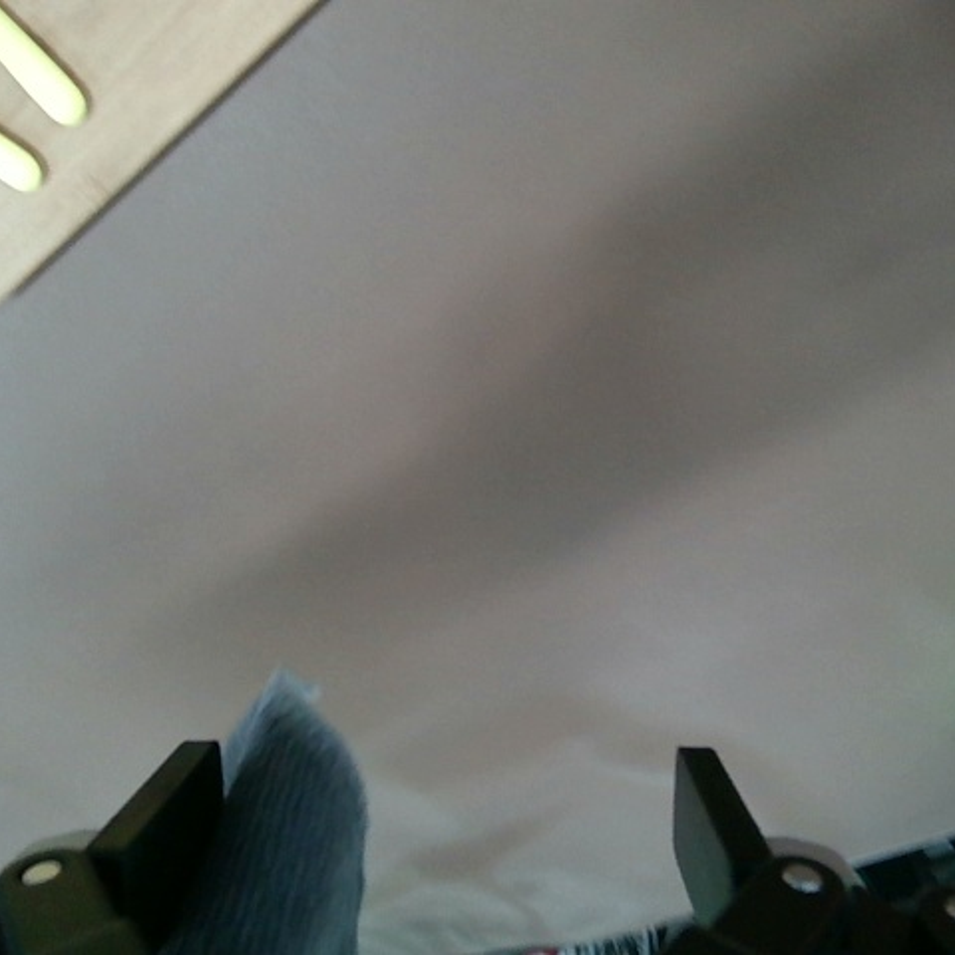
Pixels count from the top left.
- the cloth @ 295,846 depth from viewpoint (meters): 0.143
- EE-frame vertical error the cloth @ 295,846 (meters; use signs: + is up): -0.006
- lateral correction for the cloth @ 295,846 (meters; count left as positive): 0.029
